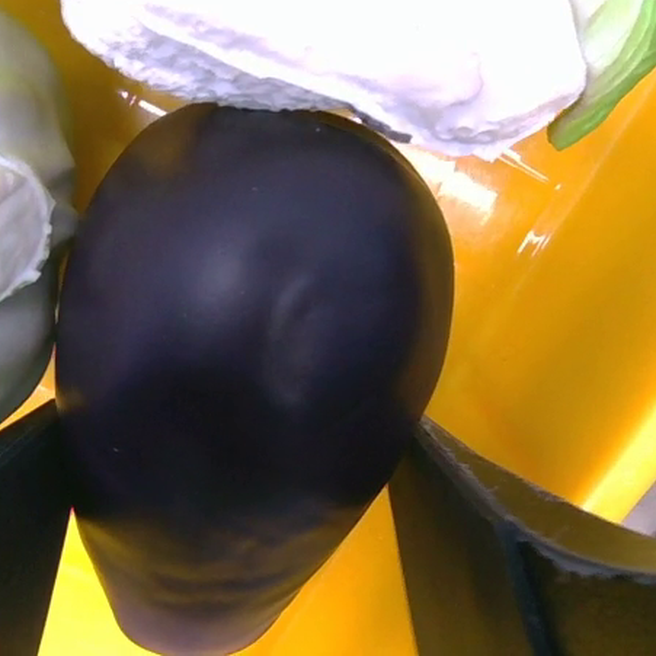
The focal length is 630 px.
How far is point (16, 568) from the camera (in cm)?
10.4
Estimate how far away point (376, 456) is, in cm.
10.3
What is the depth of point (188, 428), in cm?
9.4
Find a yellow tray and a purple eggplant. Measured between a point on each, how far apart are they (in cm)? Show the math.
Yellow tray: pixel (649, 242), depth ≈ 12.7 cm
Purple eggplant: pixel (259, 288), depth ≈ 8.6 cm
Difference across the image ≈ 8.0 cm
Depth difference = 12.7 - 8.6 = 4.1 cm
Distance = √(difference across the image² + depth difference²) = √(8.0² + 4.1²) = 9.0 cm
